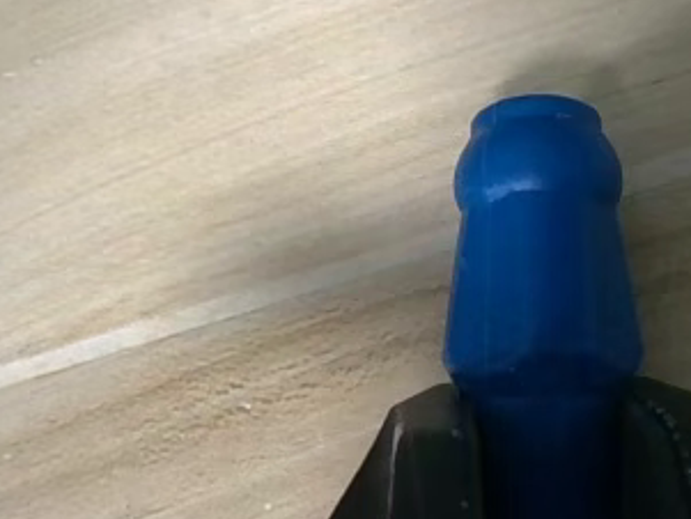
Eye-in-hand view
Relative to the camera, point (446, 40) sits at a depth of 12.8 centimeters.
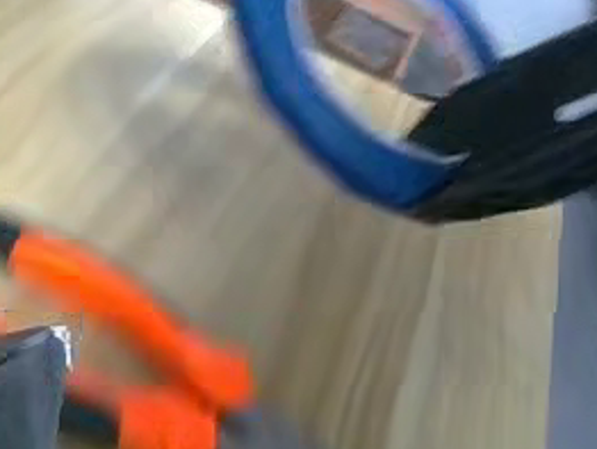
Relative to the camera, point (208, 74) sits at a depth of 42.2 centimeters.
